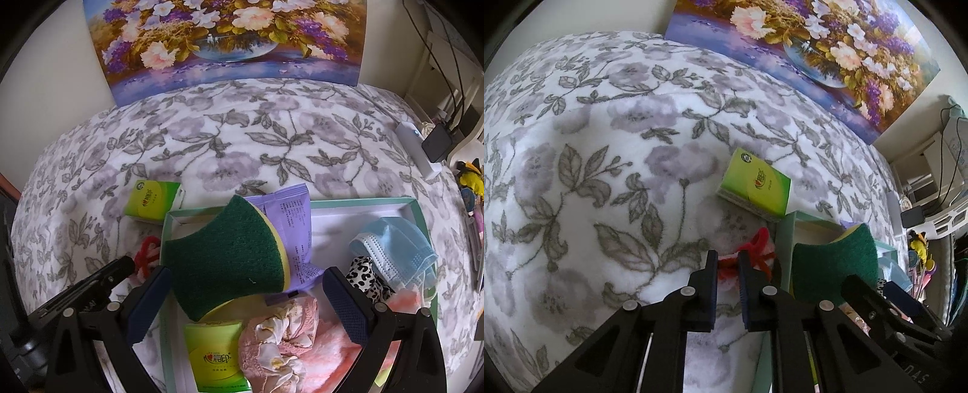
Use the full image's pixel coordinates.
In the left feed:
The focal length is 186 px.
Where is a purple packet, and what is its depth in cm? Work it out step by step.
Pixel: (293, 223)
Endpoints: (276, 191), (300, 290)
Span in the image = sqrt((300 - 276)**2 + (290 - 191)**2) = 102 px
Real span ~ 9.0 cm
Distance = focal length * real span / span in the image = 186 * 9.0 / 102 = 16.4 cm
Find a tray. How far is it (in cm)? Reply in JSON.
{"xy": [362, 202], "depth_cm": 17.0}
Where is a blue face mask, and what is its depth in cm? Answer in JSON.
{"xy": [396, 245], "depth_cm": 12.5}
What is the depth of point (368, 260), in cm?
12.4
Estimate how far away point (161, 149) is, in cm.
24.9
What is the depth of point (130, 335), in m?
0.054
